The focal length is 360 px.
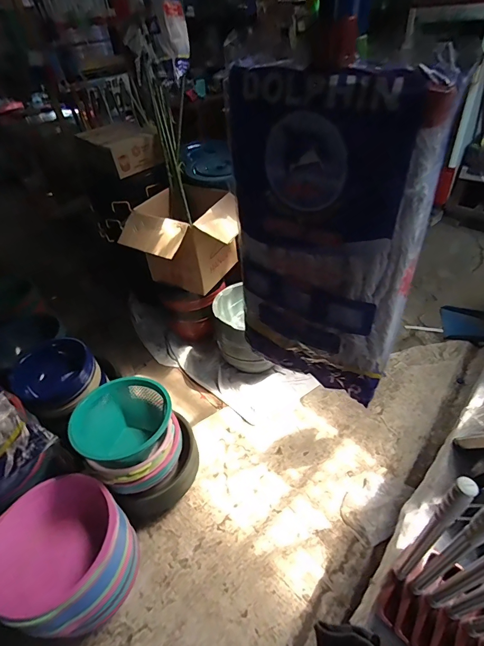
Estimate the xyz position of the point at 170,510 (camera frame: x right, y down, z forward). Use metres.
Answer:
(-0.295, 0.773, 1.489)

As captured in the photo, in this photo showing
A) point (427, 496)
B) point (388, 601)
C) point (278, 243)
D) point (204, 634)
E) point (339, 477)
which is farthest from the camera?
point (339, 477)

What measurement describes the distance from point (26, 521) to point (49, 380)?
56.0cm

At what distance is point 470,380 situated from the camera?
183.5 cm

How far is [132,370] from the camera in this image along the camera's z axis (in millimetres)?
2039

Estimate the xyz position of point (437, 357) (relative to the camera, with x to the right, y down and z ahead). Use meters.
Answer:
(1.046, 0.185, 1.934)

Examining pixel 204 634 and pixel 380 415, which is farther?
pixel 380 415

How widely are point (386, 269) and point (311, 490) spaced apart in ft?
4.665

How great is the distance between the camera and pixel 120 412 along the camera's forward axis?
137.7cm

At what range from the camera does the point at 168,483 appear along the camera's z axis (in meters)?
1.405

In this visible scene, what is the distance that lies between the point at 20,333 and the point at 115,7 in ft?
5.874

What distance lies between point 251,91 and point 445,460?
1265mm

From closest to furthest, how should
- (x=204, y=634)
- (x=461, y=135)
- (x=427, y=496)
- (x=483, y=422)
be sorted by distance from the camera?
(x=483, y=422) → (x=427, y=496) → (x=204, y=634) → (x=461, y=135)

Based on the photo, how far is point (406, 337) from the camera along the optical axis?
2.021 meters

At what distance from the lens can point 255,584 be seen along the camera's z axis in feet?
4.201

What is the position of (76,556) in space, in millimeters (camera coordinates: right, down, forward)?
(-551, 776, 1202)

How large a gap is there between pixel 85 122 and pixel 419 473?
8.289ft

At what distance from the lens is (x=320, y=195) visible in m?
0.269

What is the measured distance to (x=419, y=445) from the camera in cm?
156.8

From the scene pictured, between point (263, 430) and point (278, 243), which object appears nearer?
point (278, 243)

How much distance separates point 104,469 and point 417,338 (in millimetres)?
1710

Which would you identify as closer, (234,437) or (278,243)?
(278,243)

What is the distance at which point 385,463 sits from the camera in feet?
5.094
